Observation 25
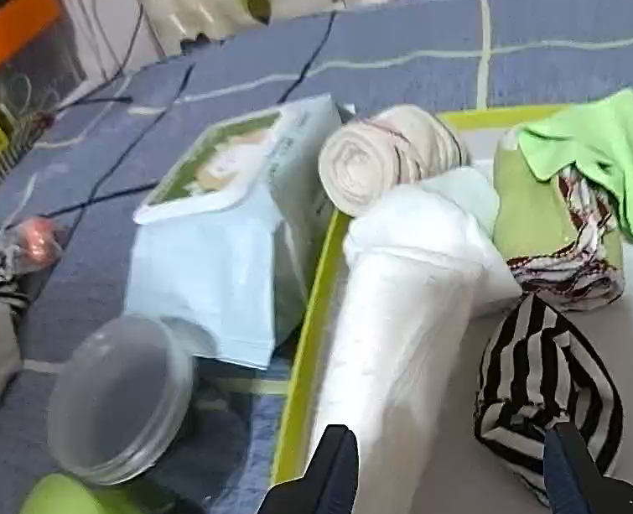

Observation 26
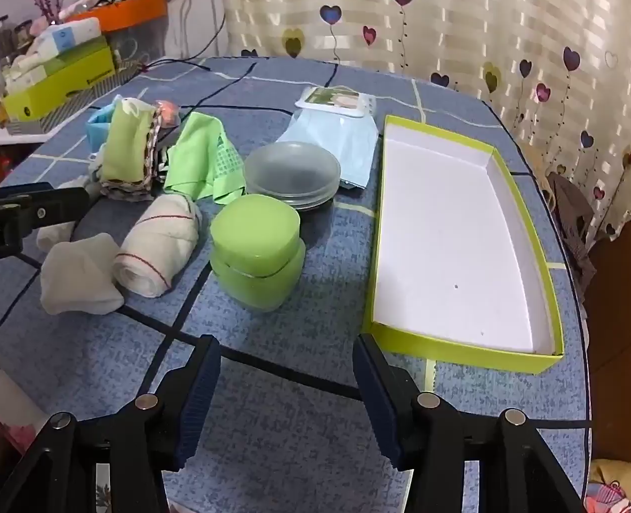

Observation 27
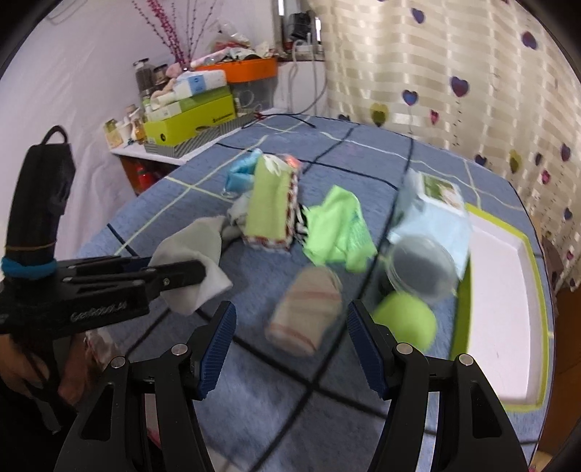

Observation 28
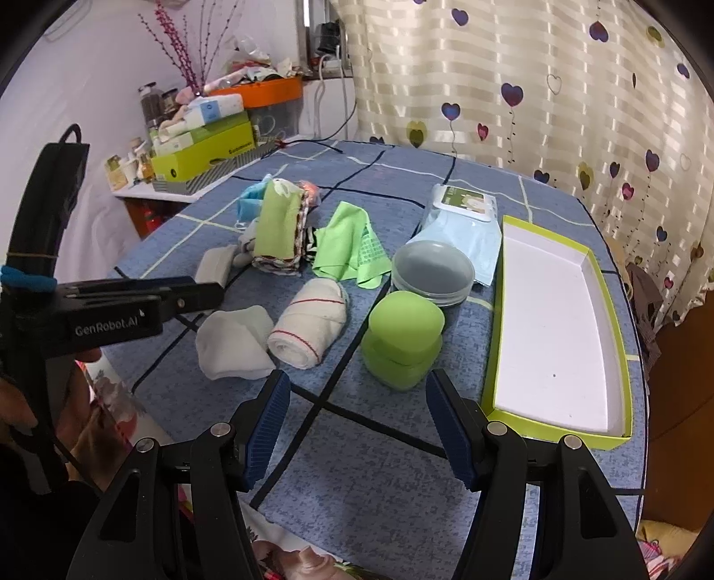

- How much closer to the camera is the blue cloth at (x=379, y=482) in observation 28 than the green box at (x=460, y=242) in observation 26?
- 100 mm.
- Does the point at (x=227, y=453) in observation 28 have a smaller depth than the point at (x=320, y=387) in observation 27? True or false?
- True.
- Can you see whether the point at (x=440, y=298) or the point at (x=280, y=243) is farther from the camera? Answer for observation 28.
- The point at (x=280, y=243).
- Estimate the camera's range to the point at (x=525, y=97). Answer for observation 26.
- About 550 mm.
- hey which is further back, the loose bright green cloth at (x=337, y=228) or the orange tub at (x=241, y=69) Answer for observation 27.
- The orange tub.
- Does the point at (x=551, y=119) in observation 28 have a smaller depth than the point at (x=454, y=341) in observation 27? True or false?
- False.
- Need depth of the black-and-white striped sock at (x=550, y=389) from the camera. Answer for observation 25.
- About 154 mm.
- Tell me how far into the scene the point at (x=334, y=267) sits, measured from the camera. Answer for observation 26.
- About 229 mm.
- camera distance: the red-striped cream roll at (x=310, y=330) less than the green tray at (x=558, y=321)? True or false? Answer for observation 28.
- True.
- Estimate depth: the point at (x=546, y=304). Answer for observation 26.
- About 193 mm.
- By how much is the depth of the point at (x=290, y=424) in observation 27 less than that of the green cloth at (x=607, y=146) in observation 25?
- 66 mm.
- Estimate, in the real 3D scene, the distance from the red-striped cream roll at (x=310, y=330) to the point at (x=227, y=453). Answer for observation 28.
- About 137 mm.
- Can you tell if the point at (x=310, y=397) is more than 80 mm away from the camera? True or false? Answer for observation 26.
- True.
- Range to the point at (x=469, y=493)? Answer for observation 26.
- About 130 mm.
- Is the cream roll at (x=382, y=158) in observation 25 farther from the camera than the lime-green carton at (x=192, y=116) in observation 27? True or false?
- False.
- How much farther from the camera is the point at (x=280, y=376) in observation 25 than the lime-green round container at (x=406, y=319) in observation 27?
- 94 mm.
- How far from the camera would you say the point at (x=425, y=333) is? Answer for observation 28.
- About 173 mm.
